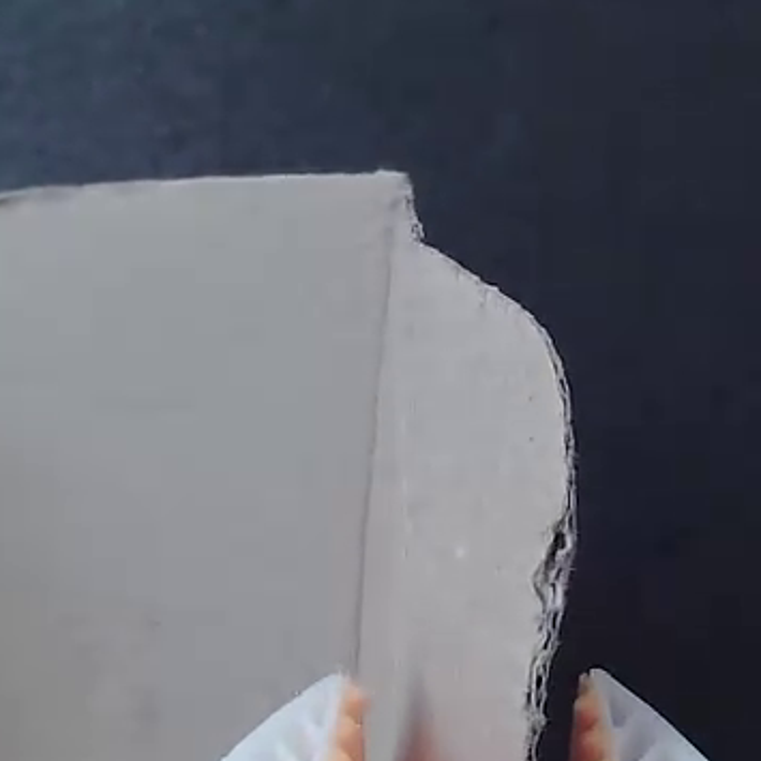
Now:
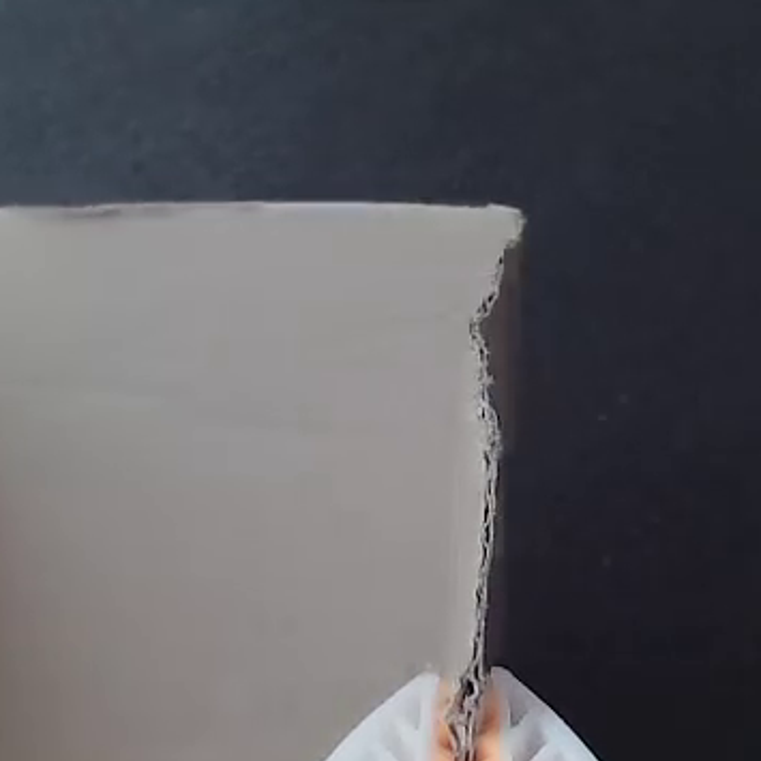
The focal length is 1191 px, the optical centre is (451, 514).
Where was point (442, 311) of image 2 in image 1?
[297, 296]
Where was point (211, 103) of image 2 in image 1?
[116, 80]
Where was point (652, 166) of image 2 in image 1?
[572, 122]
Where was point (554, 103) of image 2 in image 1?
[467, 61]
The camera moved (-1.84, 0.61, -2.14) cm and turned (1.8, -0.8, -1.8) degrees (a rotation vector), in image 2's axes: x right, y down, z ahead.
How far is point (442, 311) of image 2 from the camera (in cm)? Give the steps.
Same point in image 1: (297, 296)
Lens distortion: small
Without the rotation = (297, 296) rotated by (-1.8, 0.8, 1.8) degrees = (321, 330)
Disparity in x = 321 − 442 = -121 px
Pixels from centre = 321 − 451 = -130 px
Depth = (focal length × move right − pixels from centre × move ahead) ÷ disparity = (1191 × (-1.84) − (-130) × (-2.14)) ÷ (-121) = (-2191.44 − 278.2) ÷ (-121) = -2469.64 ÷ (-121) = 20.4 cm
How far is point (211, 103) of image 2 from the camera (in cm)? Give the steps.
Same point in image 1: (116, 80)
Lens distortion: too large to triangulate
Depth ≈ 38.5 cm
